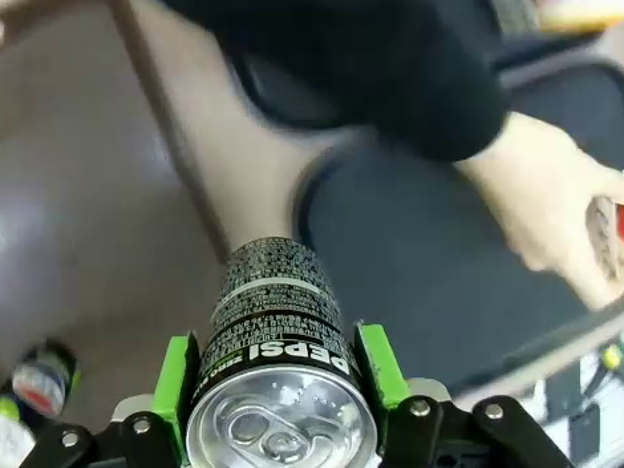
**Question:** Estimate the distance from the camera to the can at (278, 335). No need to be exact.
**Answer:** 121 millimetres

**Question:** Is it the case that the spot at pixel (574, 317) is closer to the camera than the spot at pixel (377, 170)? True or false?
**Answer:** False

**Question:** How much distance lies between the spot at pixel (377, 170) and the can at (278, 335), point to point? No need to be exact.
**Answer:** 256 millimetres

**Question:** Along the viewing direction, how far away is the spot at pixel (279, 157)? No need to be exact.
**Answer:** 349 millimetres

